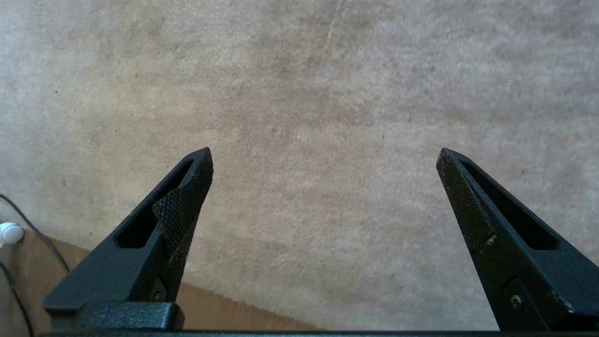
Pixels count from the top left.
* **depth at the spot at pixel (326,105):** 0.421 meters.
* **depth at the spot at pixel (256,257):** 0.485 meters.
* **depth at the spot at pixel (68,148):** 0.631 meters.
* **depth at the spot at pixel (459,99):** 0.361 meters.
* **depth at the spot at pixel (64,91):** 0.617 meters.
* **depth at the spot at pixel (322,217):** 0.438 meters.
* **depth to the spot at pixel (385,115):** 0.394 meters.
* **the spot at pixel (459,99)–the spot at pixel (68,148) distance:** 0.732 meters.
